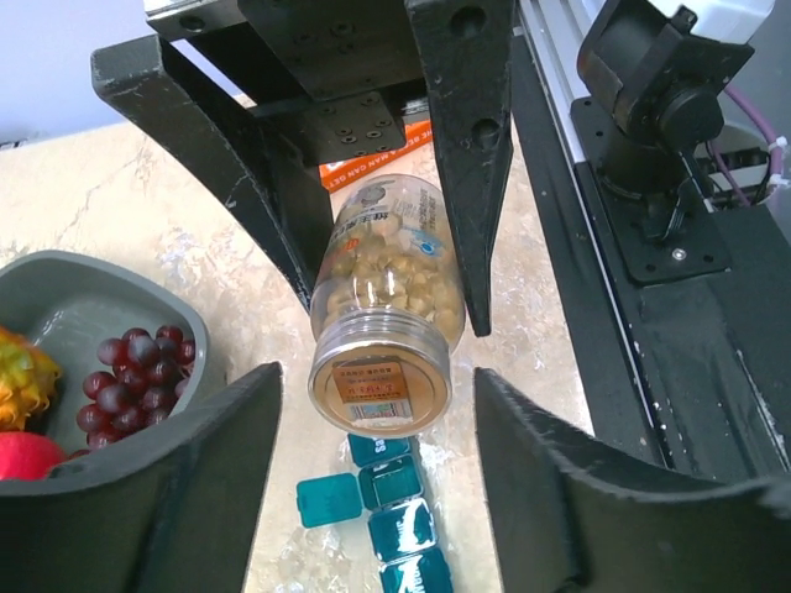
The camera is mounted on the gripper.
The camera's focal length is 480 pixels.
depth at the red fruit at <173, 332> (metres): 0.377
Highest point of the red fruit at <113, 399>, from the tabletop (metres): 0.071
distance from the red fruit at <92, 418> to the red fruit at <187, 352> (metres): 0.076
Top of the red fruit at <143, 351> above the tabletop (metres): 0.069
